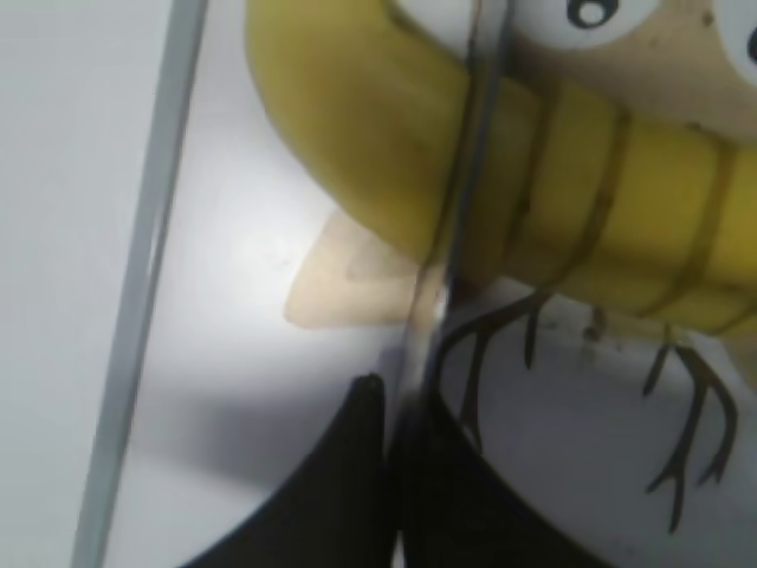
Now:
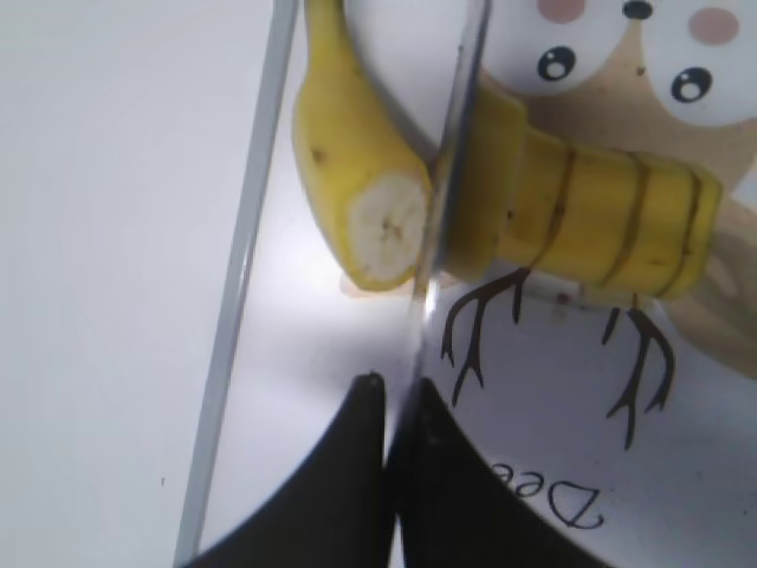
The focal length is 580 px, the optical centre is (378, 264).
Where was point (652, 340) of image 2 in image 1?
[709, 390]
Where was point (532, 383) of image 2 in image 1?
[548, 447]
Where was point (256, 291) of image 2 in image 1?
[164, 318]
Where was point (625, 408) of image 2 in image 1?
[671, 481]
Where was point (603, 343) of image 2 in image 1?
[645, 394]
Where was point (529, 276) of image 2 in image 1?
[548, 302]
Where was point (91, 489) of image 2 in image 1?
out of view
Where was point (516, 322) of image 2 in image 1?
[528, 365]
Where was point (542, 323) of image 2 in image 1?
[563, 366]
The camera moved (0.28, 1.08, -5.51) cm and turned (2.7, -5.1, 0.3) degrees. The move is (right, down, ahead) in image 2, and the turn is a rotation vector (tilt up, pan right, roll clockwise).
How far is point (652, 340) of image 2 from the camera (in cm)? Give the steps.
Same point in image 1: (709, 390)
Lens distortion: small
With the camera's turn undone = (709, 390) rotated by (-2.7, 5.1, -0.3) degrees = (787, 425)
Disparity in x = 787 - 652 = 135 px
Pixels from centre = 787 - 378 = 409 px
Depth = (focal length * move right - pixels from centre * move ahead) / disparity = (580 * 0.28 - 409 * (-5.51)) / 135 = (162.4 - (-2253.59)) / 135 = 2415.99 / 135 = 17.9 cm
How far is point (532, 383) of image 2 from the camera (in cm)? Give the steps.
Same point in image 1: (548, 447)
Lens distortion: small
With the camera's turn undone = (548, 447) rotated by (-2.7, 5.1, -0.3) degrees = (610, 483)
Disparity in y = 483 - 383 = 100 px
Pixels from centre = 483 - 264 = 219 px
Depth = (focal length * move down - pixels from centre * move ahead) / disparity = (580 * 1.08 - 219 * (-5.51)) / 100 = (626.4 - (-1206.69)) / 100 = 1833.09 / 100 = 18.3 cm
